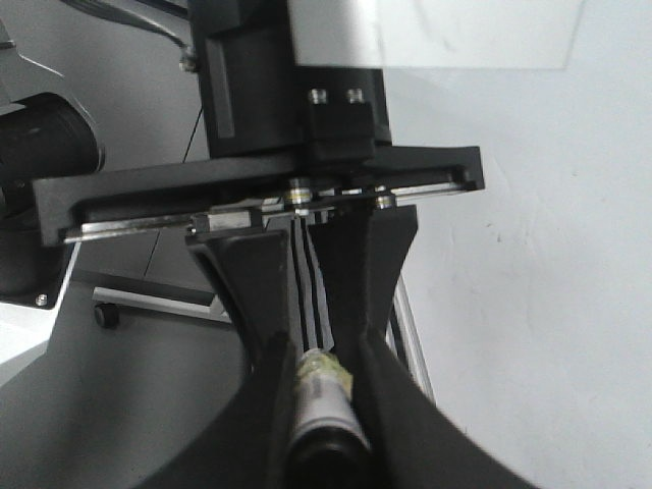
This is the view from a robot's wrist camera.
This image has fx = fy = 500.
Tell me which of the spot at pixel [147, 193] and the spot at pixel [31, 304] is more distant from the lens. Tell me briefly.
That's the spot at pixel [31, 304].

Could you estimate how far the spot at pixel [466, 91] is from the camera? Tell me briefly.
The depth is 18.4in.

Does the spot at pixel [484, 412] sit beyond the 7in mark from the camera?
yes

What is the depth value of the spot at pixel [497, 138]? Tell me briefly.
16.1in, roughly.

